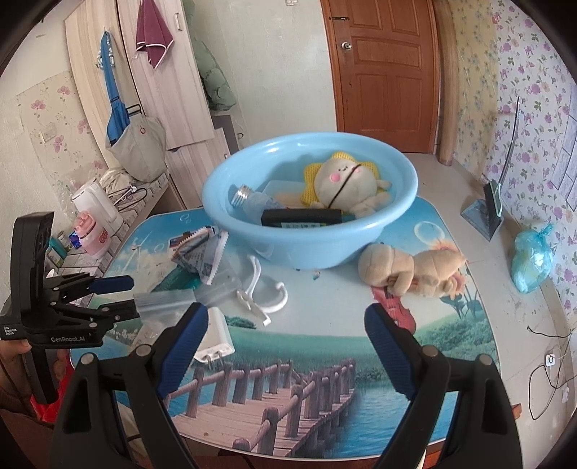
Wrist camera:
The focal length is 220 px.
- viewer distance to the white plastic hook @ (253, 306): 8.3 inches.
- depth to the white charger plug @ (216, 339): 7.0 inches.
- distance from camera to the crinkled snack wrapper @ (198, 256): 8.2 inches.
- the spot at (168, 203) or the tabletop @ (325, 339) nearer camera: The tabletop @ (325, 339).
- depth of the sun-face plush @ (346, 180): 9.5 inches.
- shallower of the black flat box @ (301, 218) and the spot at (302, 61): The black flat box @ (301, 218).
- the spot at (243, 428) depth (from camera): 5.4 inches.
